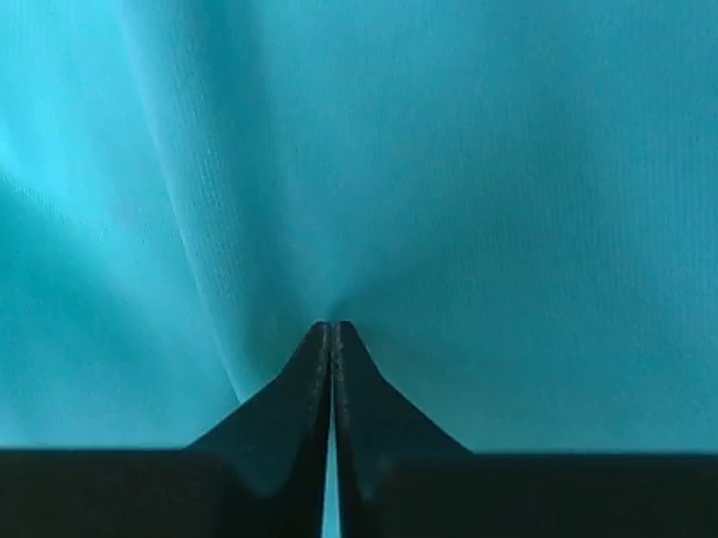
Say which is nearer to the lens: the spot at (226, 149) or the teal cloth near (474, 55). The teal cloth near (474, 55)
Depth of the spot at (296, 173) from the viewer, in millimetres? 137 mm
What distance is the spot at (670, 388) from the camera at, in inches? 5.0 in
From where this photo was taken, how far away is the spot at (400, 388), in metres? 0.153 m
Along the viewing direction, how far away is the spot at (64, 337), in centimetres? 19.2 cm
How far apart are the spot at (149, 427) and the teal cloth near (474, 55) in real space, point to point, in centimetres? 13.9 cm
